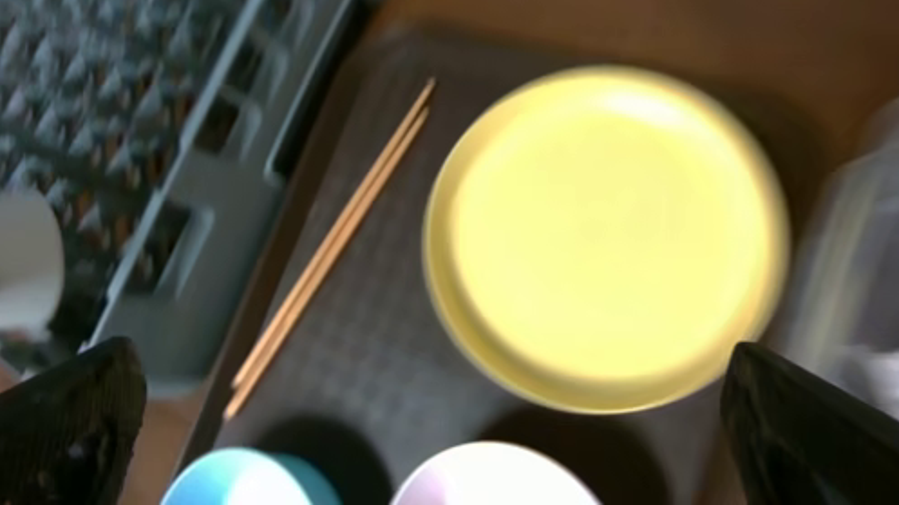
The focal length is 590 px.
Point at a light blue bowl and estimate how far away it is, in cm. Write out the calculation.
Position in the image: (239, 476)
Edge pixels: (178, 476), (324, 476)
Size in pixels = 324 − 178 = 146 px
True size ≈ 8.5 cm
Distance = focal length × true size ÷ size in pixels = 590 × 8.5 ÷ 146 = 34.3 cm
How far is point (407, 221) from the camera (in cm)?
38.3
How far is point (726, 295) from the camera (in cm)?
30.0
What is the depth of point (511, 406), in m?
0.33
